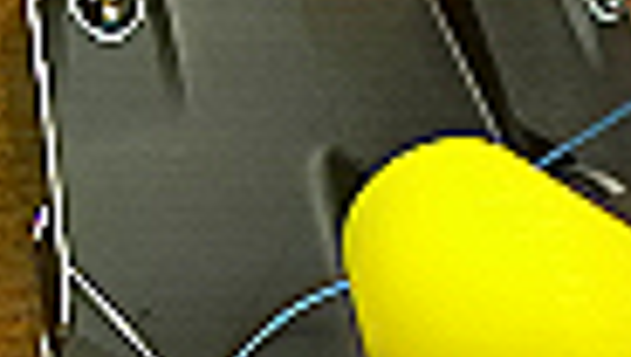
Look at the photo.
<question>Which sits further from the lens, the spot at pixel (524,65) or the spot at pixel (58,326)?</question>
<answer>spot at pixel (524,65)</answer>
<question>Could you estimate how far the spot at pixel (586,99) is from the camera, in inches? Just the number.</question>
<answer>25.8</answer>
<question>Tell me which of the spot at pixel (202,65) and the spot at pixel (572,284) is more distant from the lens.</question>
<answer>spot at pixel (202,65)</answer>
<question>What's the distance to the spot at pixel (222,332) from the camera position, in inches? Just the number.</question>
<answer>17.0</answer>
